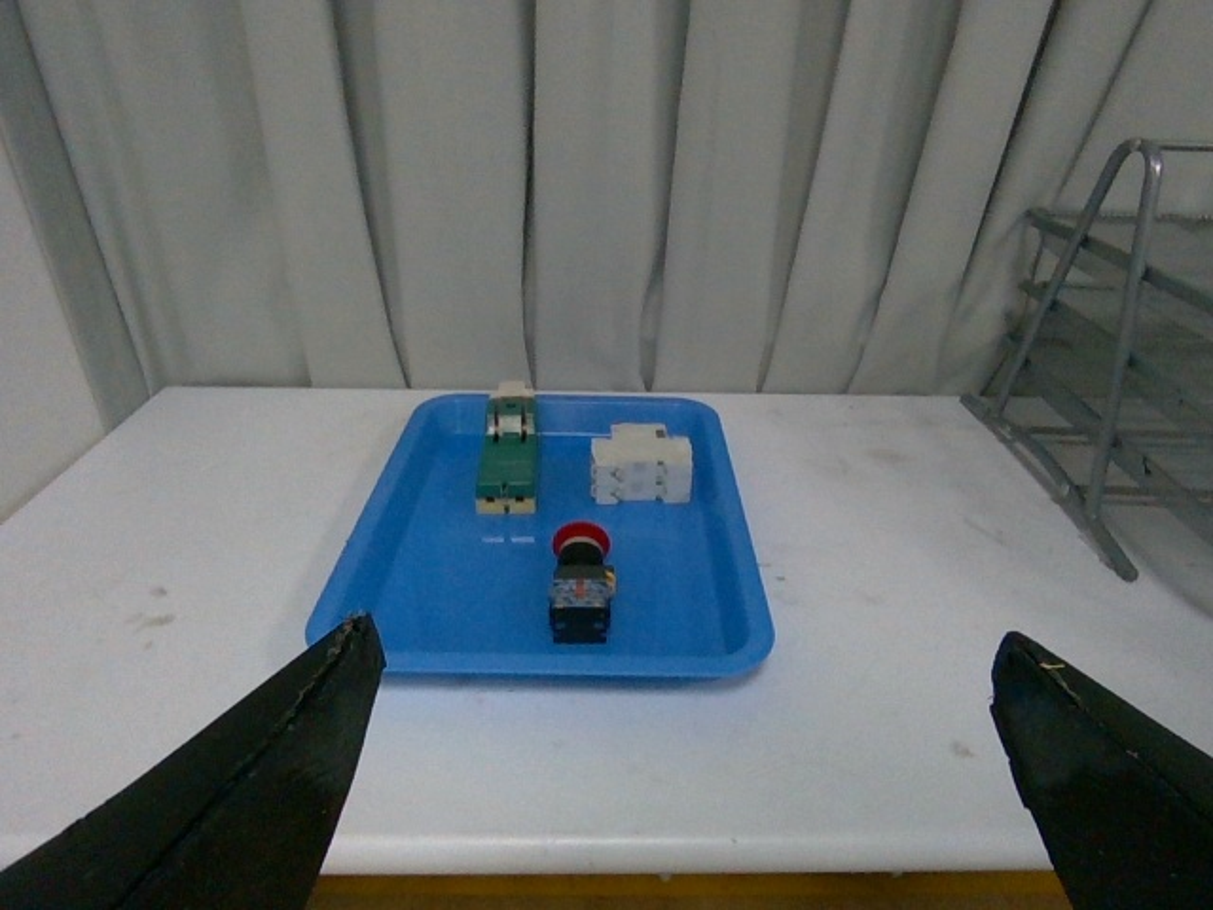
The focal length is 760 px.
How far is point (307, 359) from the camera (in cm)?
73.8
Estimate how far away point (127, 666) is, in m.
0.446
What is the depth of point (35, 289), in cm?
61.4
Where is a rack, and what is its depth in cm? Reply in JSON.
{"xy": [1105, 380], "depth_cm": 57.1}
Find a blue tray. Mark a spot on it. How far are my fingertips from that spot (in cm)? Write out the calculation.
Where the fingertips would meet: at (672, 625), depth ≈ 10.2 cm
Blue tray: at (452, 579), depth ≈ 52.0 cm
Forward = object depth - fingertip depth = 52.0 - 10.2 = 41.8 cm
Right of the fingertips ≈ -11.5 cm
Down from the fingertips ≈ 5.6 cm
Straight-line distance = √(forward² + right² + down²) = √(41.8² + (-11.5)² + 5.6²) = 43.7 cm
